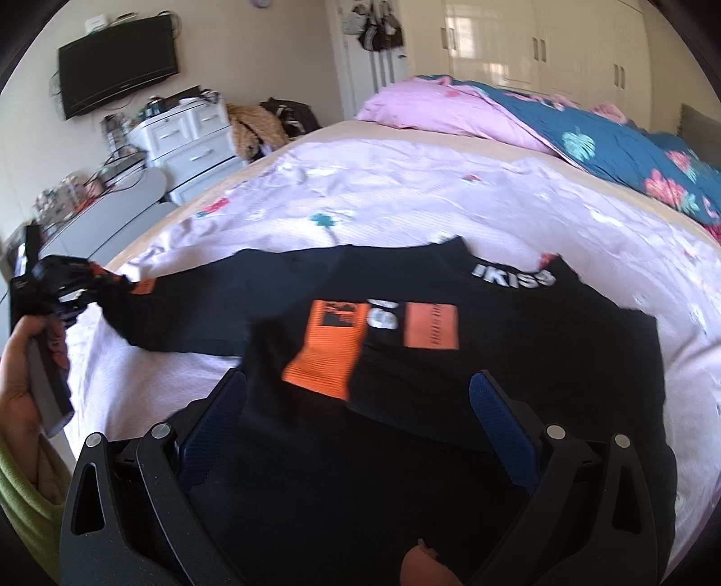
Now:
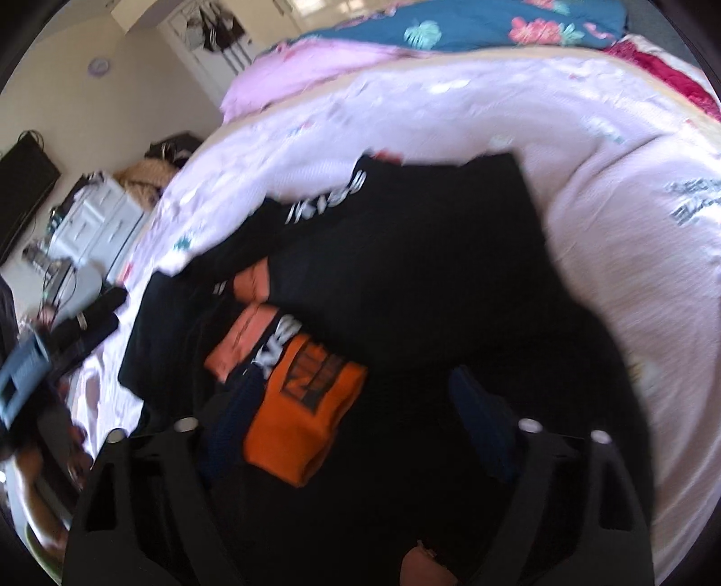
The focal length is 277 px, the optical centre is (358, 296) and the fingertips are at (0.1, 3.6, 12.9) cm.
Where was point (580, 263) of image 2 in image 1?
[667, 418]
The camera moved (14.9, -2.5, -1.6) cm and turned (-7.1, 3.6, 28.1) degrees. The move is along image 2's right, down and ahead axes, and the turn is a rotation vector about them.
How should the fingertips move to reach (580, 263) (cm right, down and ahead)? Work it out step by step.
In image 1: (667, 418)
Lens distortion: too large to triangulate
Estimated depth ~ 14.4 cm
Right of the camera ~ 15.2 cm
Down from the camera ~ -2.3 cm
From the fingertips = (right, down, depth) - fingertips = (15.2, -2.3, 14.4) - (0.1, 3.6, 12.9) = (15.1, -5.9, 1.5) cm
Is that point where the fingertips would close? no
